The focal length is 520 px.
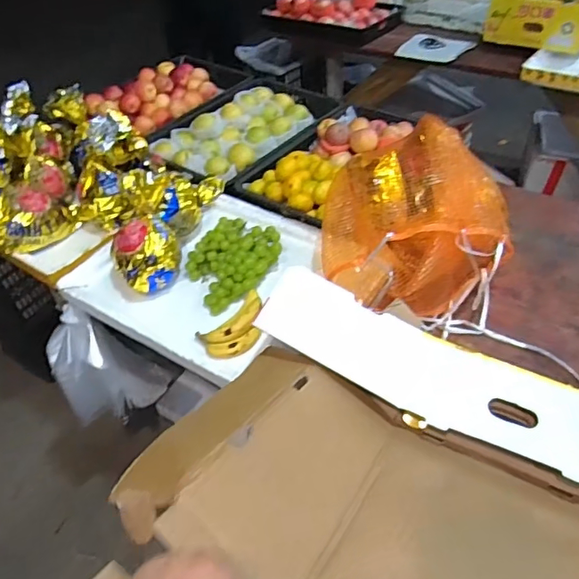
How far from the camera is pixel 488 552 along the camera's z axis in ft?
2.099

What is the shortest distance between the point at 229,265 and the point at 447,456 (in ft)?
1.811

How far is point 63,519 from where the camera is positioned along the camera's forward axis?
60.32 inches

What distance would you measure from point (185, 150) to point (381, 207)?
0.675 meters

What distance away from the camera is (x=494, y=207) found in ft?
3.381

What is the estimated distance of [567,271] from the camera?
109.0cm

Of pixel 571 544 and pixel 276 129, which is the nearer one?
pixel 571 544

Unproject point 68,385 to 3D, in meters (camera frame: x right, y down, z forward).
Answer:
(-0.522, 0.226, 1.217)

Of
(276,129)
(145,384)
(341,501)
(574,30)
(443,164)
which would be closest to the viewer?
(341,501)

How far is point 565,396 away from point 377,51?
175.4cm

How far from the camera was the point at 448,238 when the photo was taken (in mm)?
950

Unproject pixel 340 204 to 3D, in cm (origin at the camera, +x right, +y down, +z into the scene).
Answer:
(10.2, -16.9, 102.4)

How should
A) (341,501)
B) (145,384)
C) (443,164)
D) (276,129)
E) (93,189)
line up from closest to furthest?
1. (341,501)
2. (443,164)
3. (93,189)
4. (145,384)
5. (276,129)

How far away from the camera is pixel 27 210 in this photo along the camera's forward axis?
3.825 ft

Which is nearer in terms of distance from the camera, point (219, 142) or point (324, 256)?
point (324, 256)

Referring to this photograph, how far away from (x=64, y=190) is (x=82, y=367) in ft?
1.495

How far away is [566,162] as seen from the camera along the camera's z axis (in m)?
2.152

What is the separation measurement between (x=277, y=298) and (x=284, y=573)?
443 mm

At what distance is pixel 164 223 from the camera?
43.93 inches

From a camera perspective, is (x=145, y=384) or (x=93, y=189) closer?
(x=93, y=189)

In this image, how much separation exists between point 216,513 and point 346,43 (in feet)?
7.180

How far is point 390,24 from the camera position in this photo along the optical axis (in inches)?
90.91

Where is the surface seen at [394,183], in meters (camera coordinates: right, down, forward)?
(0.212, -0.214, 1.048)
